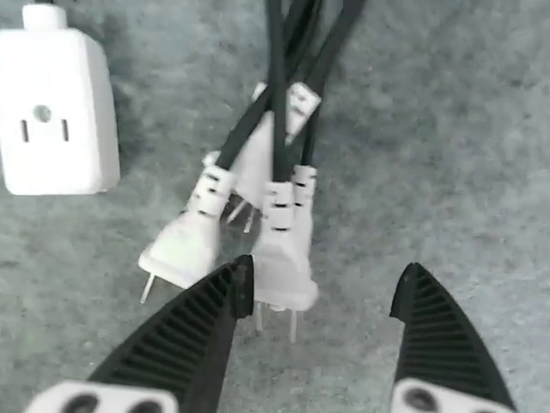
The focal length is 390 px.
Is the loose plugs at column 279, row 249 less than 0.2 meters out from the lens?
yes
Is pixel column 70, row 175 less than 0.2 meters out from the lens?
yes
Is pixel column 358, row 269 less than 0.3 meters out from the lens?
yes
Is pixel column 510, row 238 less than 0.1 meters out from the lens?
no
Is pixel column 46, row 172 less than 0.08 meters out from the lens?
no
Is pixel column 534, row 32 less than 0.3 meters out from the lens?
yes
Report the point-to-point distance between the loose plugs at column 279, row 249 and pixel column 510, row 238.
0.110 meters
